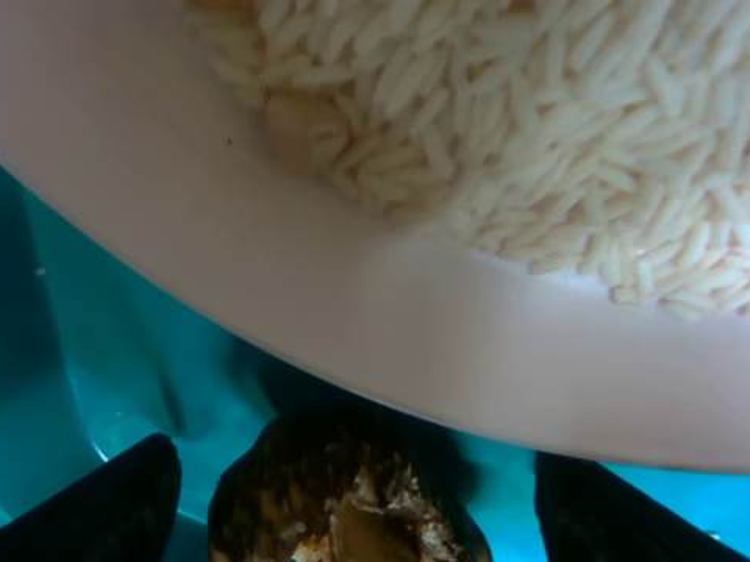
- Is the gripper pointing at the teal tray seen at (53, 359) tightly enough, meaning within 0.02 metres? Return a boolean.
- False
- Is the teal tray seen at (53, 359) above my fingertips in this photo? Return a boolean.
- True
